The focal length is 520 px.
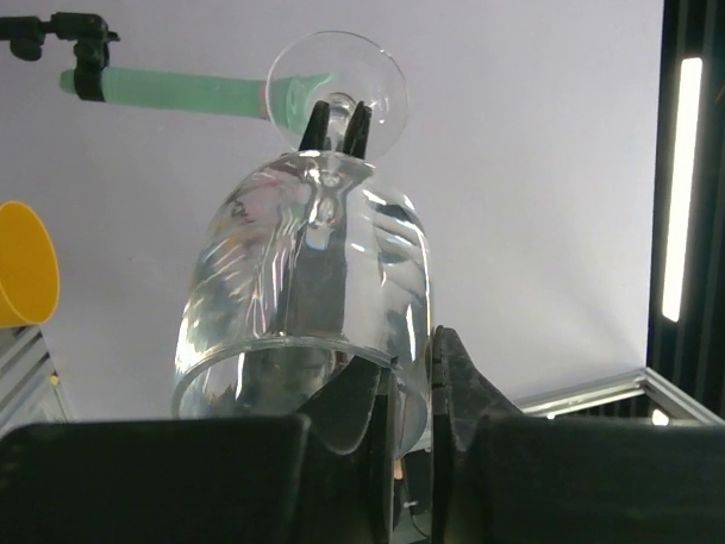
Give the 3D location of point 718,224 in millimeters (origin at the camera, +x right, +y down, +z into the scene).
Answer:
(1465, -197, 1958)

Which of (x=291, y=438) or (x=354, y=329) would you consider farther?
(x=354, y=329)

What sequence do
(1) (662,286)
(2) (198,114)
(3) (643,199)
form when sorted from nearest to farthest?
(2) (198,114), (3) (643,199), (1) (662,286)

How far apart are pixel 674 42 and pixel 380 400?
254.7 centimetres

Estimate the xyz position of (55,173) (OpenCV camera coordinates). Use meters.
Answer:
(-0.364, -0.118, 0.652)

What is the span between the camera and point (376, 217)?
0.150 metres

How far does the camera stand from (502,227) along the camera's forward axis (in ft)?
2.520

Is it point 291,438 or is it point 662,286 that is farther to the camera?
point 662,286

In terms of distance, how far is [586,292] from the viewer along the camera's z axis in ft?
2.708

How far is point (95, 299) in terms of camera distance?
710 millimetres

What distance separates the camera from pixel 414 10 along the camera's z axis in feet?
2.168

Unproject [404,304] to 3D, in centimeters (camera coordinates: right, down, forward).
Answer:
(1.1, 0.8, 13.6)

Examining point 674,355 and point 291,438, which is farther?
point 674,355

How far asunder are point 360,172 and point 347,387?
0.084 m

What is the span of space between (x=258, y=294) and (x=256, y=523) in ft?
0.320

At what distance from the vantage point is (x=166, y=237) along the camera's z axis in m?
0.699

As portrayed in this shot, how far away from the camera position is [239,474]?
34 millimetres

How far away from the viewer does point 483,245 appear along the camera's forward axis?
30.36 inches

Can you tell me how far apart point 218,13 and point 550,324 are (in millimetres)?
659

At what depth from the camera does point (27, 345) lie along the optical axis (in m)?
0.683

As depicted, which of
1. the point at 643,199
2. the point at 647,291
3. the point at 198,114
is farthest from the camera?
the point at 647,291

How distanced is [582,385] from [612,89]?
0.499m

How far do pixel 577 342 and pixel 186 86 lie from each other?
709mm
